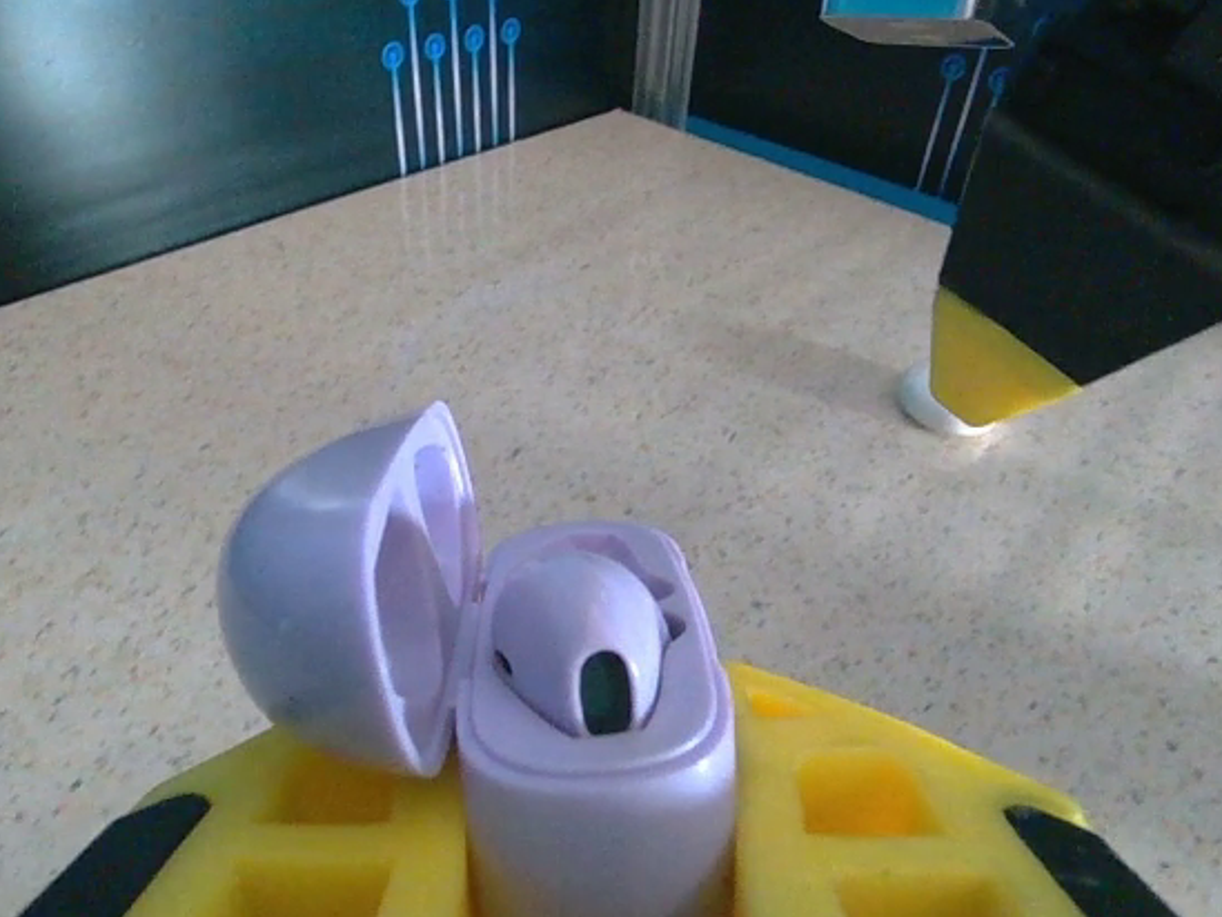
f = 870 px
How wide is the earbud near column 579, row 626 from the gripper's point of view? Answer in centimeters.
1.3 centimeters.
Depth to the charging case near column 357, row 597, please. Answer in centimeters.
5.6 centimeters.
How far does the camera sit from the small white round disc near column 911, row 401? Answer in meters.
0.428 meters.
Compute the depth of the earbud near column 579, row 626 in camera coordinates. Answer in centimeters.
6.0 centimeters.
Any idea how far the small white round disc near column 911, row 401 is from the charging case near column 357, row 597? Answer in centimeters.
41.1 centimeters.
